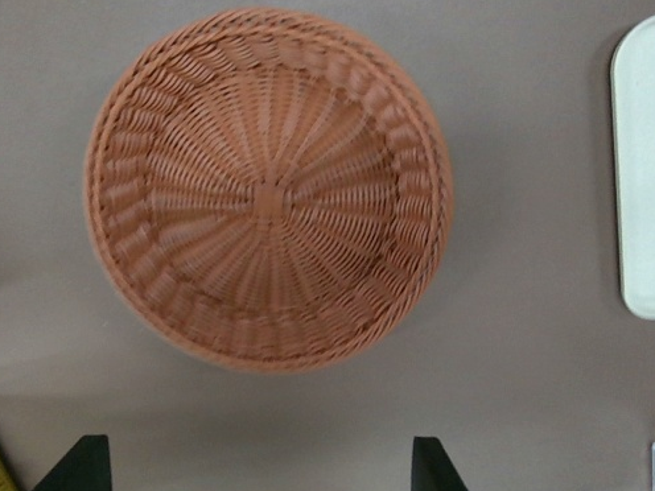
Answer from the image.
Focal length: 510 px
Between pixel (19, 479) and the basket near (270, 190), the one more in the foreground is the basket near (270, 190).
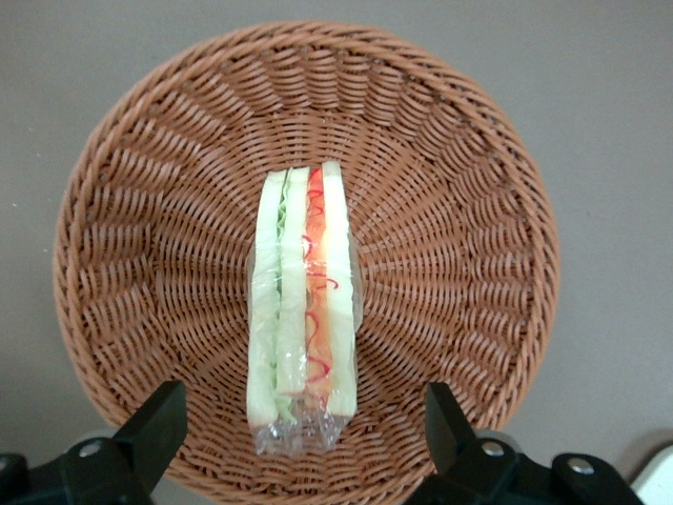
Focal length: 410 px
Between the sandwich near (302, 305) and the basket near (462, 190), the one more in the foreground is the sandwich.
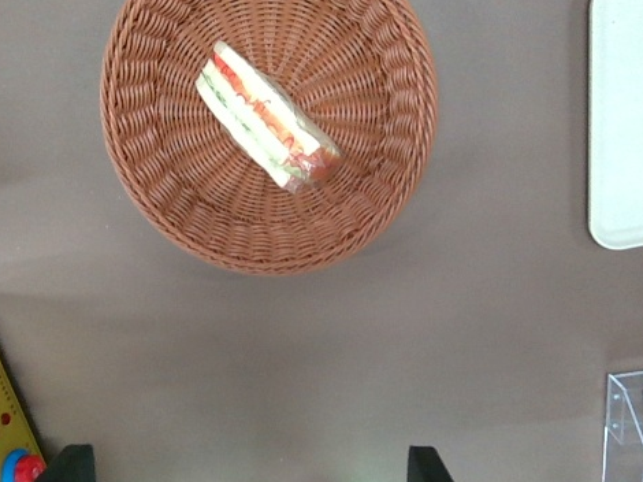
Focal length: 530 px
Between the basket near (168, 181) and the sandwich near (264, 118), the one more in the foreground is the sandwich.
